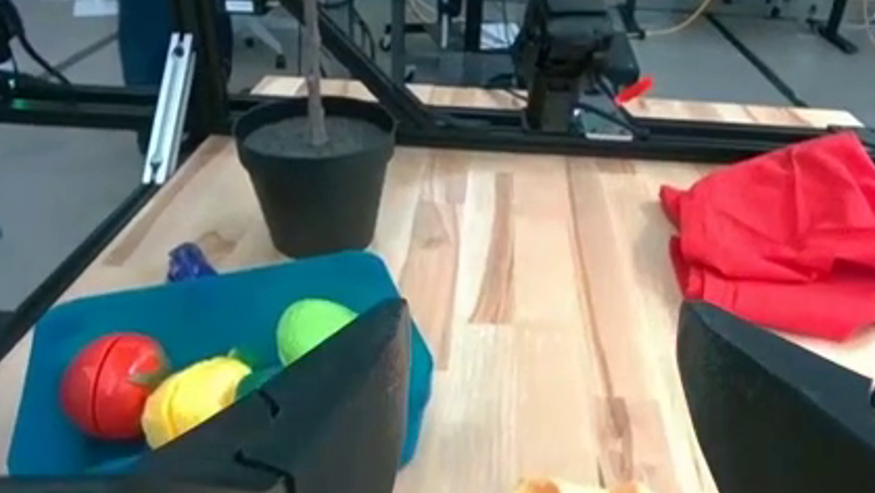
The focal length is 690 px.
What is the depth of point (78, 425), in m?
0.34
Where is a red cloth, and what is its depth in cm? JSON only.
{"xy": [800, 249], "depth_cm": 54.3}
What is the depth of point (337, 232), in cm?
51.4
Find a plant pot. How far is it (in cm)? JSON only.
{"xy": [318, 184], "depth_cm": 47.6}
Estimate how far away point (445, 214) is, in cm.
60.2
